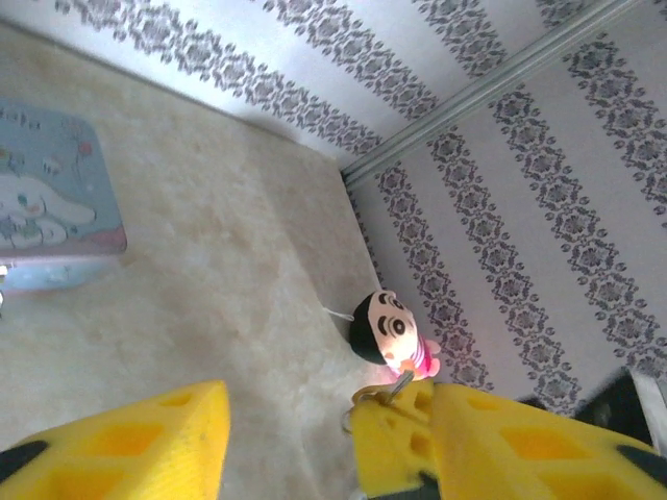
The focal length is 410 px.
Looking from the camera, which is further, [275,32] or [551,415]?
[275,32]

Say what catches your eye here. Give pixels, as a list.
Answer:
- metal ring (368, 395)

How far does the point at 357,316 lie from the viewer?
624mm

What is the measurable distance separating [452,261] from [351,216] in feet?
0.71

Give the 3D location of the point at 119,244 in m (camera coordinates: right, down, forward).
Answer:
(-0.164, -0.007, 0.322)

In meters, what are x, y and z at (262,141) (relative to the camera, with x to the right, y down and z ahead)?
(-0.108, -0.188, 0.687)

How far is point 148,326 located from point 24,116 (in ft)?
0.67

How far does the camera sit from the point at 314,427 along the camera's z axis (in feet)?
1.65

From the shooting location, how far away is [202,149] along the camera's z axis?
0.56 m

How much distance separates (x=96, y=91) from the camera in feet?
1.52

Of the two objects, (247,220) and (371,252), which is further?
(371,252)

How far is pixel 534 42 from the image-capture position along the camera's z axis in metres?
0.70

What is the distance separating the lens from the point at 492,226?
2.465 feet

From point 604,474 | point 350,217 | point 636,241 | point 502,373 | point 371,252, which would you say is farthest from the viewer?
point 371,252

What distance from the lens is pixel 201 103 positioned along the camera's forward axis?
60.2 cm

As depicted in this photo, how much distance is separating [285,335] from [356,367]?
150 millimetres

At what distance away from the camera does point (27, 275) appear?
293 millimetres

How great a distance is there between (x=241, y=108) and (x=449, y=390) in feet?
2.09
